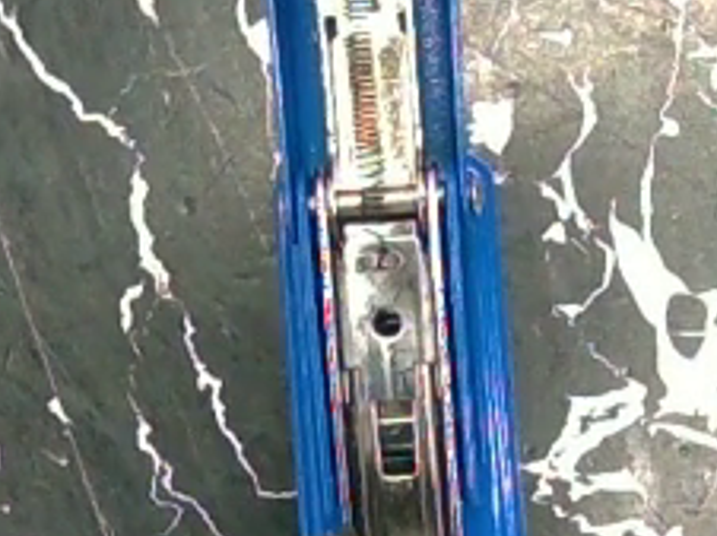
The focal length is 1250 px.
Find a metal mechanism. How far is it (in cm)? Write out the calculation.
Location: (375, 204)
Edge pixels: (333, 402), (447, 395)
Apparent size = sqrt((447 - 333)^2 + (402 - 395)^2) = 114 px
Physical size: about 1.5 cm
Depth = focal length * physical size / apparent size = 1250 * 1.5 / 114 = 16.4 cm
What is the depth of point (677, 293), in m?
0.187
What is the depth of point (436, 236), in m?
0.160
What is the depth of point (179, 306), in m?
0.189
